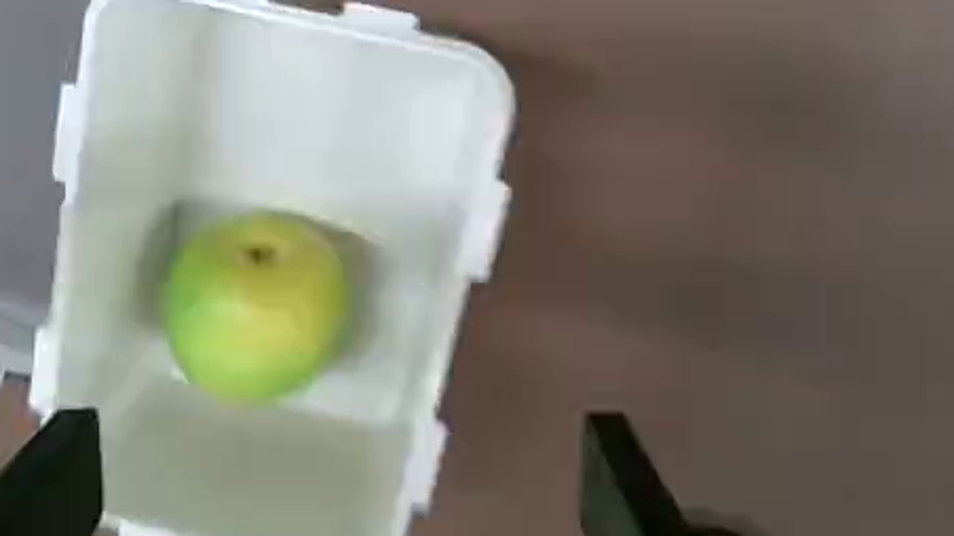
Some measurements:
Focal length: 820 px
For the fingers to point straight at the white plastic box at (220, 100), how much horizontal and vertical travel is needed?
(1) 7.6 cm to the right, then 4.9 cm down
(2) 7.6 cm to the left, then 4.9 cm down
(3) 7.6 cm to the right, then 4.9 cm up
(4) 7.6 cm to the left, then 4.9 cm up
4
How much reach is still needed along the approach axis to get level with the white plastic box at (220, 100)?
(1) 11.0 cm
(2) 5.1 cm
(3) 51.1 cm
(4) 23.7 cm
4
